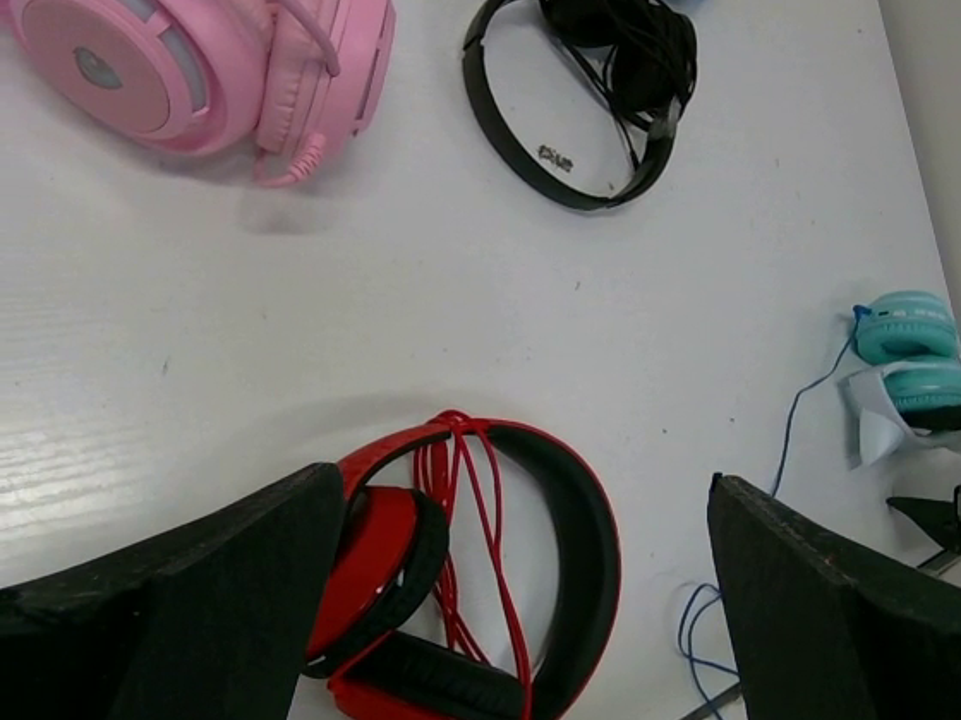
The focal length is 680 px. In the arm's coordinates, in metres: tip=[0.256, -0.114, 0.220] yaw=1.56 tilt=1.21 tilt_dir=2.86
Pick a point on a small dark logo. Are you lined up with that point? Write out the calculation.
Small dark logo: at (93, 67)
Where the gripper would land if it went straight down: (277, 525)
Gap right in the image ≈ -0.099 m
Gap up in the image ≈ 0.163 m
Image right, in the arm's axes = (cos(yaw), sin(yaw)) = (cos(1.56), sin(1.56)) = (0.011, 1.000)
Image up, in the arm's axes = (-sin(yaw), cos(yaw)) = (-1.000, 0.011)
Move = gap right · image right + gap up · image up = -0.099 · (0.011, 1.000) + 0.163 · (-1.000, 0.011) = (-0.164, -0.097) m
Goal = tip + move = (0.256, -0.114) + (-0.164, -0.097) = (0.092, -0.211) m
Length of the move = √((-0.164)² + (-0.097)²) = 0.191 m
Lined up (within 0.02 m)? 0.191 ≥ 0.02, so no
